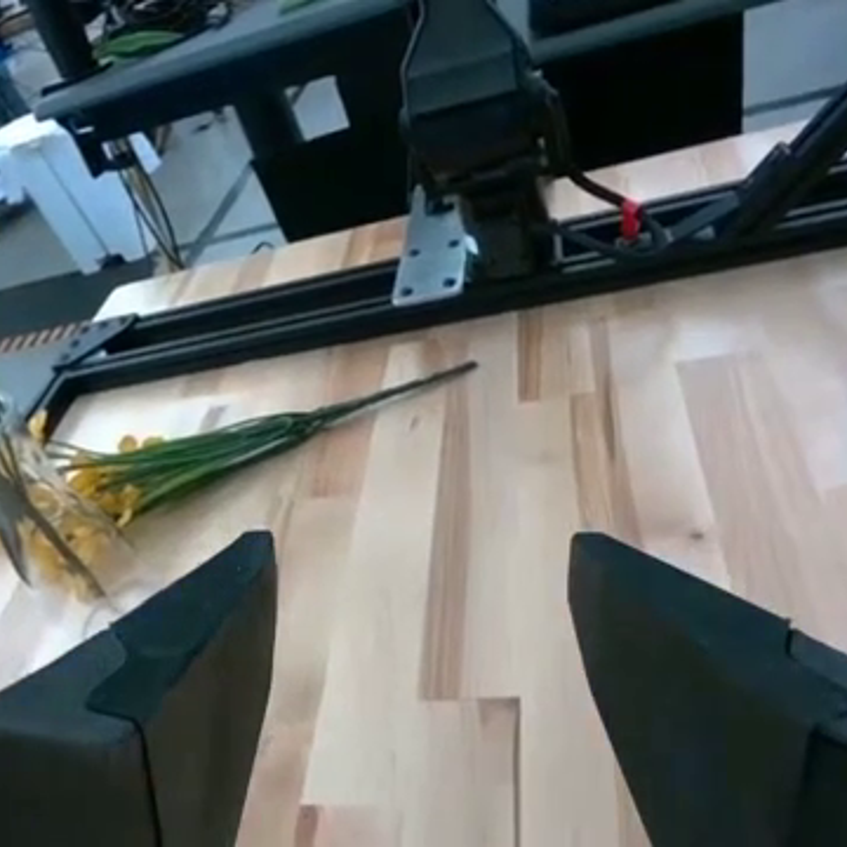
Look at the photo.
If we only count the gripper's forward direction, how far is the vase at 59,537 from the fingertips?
Close to 229 mm.
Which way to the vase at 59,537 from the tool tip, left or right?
Should be left.
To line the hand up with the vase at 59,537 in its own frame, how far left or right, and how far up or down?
Move the gripper 154 mm to the left and 119 mm down.
